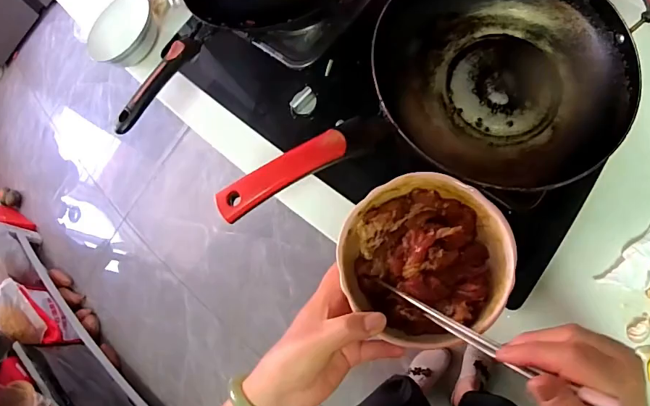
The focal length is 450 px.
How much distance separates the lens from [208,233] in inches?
60.66

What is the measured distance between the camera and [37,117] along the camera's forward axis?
1.93 m

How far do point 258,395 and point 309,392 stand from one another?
42mm

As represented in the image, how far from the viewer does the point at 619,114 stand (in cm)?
43.7

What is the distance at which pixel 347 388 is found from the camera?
126.8cm

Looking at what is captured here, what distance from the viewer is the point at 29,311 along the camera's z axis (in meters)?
1.28

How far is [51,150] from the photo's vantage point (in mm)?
1955

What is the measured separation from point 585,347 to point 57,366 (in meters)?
1.36

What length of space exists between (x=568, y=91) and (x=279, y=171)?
397 millimetres

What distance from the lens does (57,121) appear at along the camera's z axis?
3345 millimetres

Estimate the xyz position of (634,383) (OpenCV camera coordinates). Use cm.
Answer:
(17.5, 11.3, 20.1)

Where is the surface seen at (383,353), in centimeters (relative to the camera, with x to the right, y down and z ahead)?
(4.6, 13.0, 36.8)

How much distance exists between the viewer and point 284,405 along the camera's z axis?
335 mm

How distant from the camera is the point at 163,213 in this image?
163.4cm

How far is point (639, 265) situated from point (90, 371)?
4.798 feet

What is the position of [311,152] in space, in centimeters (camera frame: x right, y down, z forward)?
(-1.4, -4.9, 44.0)

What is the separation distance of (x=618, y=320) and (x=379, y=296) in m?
0.38
